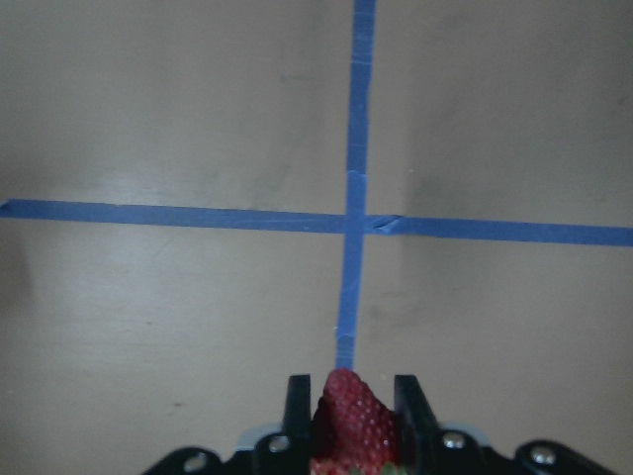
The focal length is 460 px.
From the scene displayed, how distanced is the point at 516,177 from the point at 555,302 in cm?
7.2

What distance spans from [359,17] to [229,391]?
0.667ft

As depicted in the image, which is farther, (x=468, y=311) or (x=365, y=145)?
(x=468, y=311)

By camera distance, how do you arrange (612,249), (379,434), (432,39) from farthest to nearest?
1. (612,249)
2. (432,39)
3. (379,434)

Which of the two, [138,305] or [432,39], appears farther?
[138,305]

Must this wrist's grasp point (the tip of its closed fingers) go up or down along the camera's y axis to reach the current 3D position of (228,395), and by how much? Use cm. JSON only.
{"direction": "down", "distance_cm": 3.0}

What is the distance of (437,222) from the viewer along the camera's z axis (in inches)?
9.13

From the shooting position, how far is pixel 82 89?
21.5cm

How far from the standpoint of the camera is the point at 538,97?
21.6cm

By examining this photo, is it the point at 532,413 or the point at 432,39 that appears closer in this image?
the point at 432,39

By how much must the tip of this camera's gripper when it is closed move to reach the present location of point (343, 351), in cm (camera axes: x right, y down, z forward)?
(0.2, 0.4, 9.0)

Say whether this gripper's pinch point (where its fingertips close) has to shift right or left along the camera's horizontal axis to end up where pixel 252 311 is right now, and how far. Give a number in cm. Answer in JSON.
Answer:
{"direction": "left", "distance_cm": 4.7}

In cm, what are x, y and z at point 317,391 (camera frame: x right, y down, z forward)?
(0.0, 8.5, 25.6)

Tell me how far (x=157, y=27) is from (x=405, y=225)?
14.9 cm

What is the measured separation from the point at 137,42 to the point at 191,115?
3.9 cm

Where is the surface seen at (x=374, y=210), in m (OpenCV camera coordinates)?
(0.028, -0.015, 0.230)

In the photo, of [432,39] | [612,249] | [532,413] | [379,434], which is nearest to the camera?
[379,434]

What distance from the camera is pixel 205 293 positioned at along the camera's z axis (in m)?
0.24

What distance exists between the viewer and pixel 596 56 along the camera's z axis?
0.694ft

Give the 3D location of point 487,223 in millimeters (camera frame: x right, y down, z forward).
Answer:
(85, -8, 232)

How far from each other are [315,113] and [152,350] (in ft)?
0.50

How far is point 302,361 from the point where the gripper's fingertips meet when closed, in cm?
9.4

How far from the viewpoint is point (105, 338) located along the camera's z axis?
248 millimetres

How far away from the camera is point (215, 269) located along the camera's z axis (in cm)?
23.8

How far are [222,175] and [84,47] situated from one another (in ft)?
0.28

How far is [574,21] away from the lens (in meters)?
0.21

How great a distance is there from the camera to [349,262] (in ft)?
0.78
